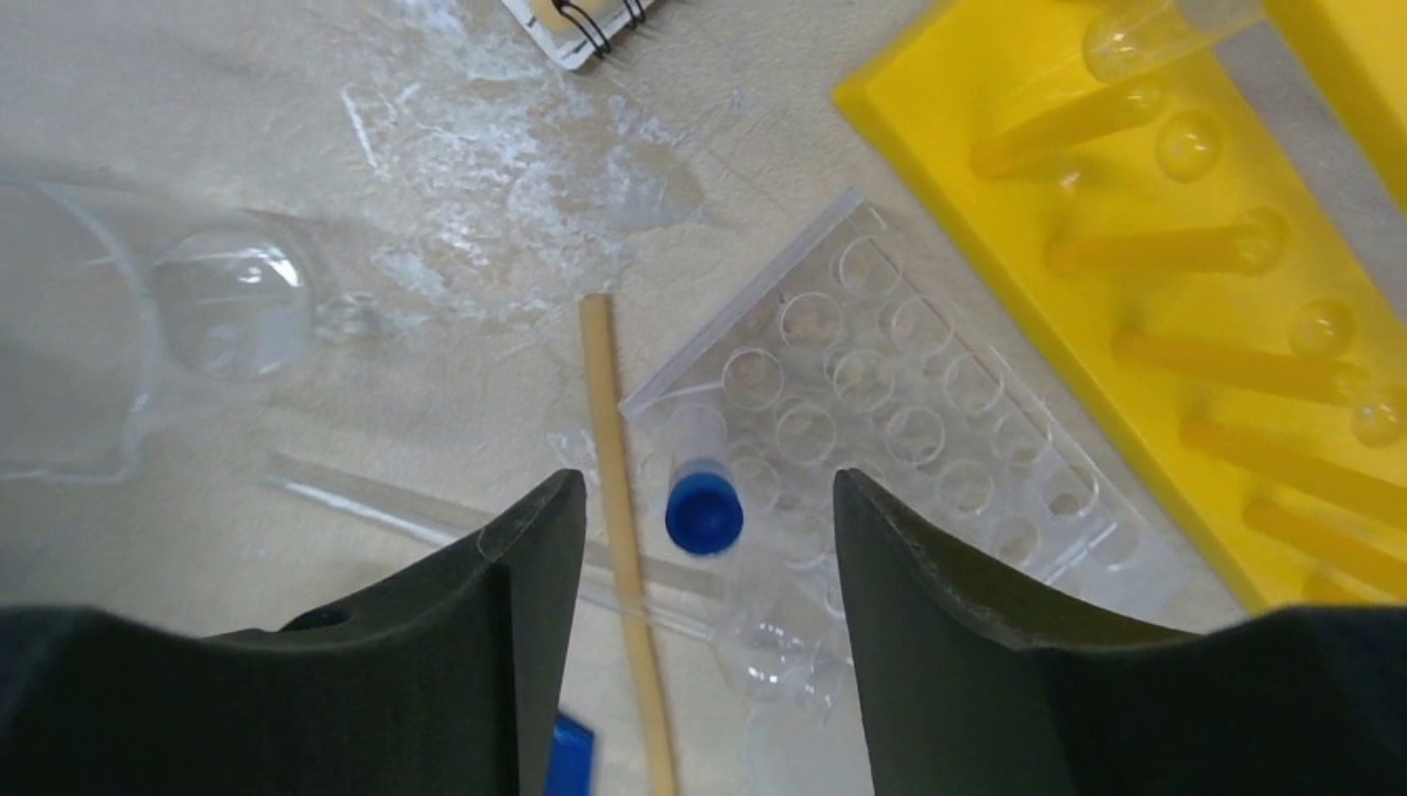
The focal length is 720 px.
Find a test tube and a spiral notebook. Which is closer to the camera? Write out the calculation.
Test tube: pixel (701, 509), depth ≈ 12.3 cm
Spiral notebook: pixel (573, 42), depth ≈ 17.9 cm
Compare the depths: 12.3 < 17.9
Closer to the camera: test tube
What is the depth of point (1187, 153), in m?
0.182
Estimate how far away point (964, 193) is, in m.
0.184
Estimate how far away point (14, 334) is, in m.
0.198
